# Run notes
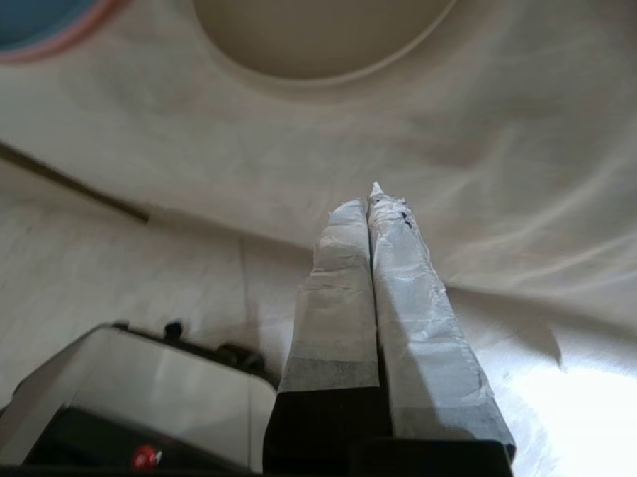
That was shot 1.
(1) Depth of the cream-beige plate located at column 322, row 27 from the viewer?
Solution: Roughly 0.309 m.
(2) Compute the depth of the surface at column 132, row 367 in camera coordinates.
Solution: Depth: 0.552 m.
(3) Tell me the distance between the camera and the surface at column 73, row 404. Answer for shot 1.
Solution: The depth is 0.566 m.
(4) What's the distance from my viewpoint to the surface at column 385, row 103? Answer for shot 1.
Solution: I'd estimate 0.288 m.
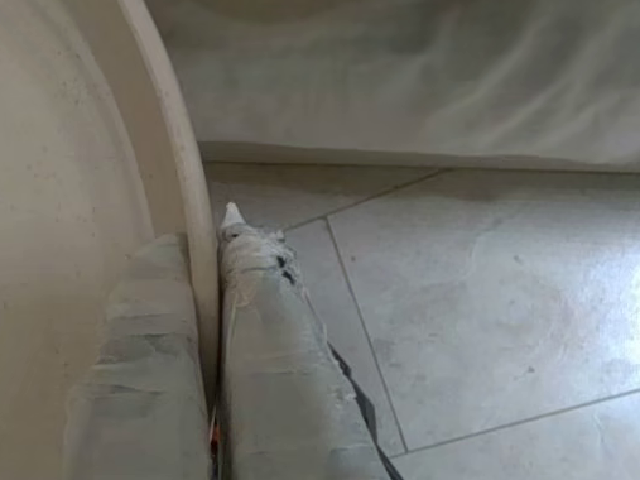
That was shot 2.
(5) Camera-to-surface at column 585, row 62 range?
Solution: 0.658 m, roughly.
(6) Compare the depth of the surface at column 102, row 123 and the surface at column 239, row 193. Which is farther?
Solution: The surface at column 239, row 193 is the farther one.
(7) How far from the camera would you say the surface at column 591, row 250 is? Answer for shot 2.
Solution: Somewhere near 1.067 m.
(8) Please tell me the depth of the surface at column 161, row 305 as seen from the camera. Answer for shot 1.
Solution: 0.847 m, roughly.
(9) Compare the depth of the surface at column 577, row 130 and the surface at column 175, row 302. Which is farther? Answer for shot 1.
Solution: That would be the surface at column 175, row 302.
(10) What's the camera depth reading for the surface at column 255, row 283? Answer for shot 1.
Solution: Close to 0.788 m.
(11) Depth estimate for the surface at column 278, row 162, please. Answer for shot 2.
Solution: Roughly 1.094 m.
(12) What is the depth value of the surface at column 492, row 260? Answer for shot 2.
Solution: About 1.084 m.
